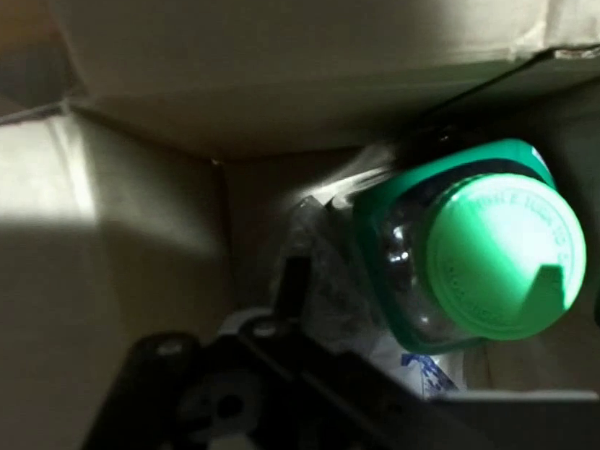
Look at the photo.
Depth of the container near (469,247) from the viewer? About 0.175 m.
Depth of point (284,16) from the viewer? About 0.129 m.
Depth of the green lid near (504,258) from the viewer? About 0.173 m.
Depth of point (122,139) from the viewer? About 0.169 m.
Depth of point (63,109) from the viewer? About 0.139 m.
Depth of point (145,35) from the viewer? About 0.130 m.
